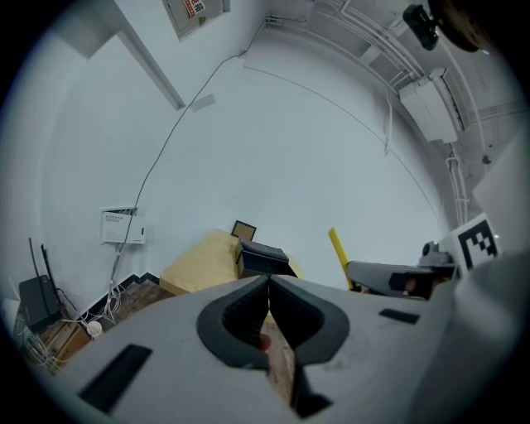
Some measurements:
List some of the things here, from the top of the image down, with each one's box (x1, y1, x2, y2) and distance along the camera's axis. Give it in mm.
1. brown picture frame: [231, 220, 257, 241], 842 mm
2. black box: [235, 239, 296, 278], 521 mm

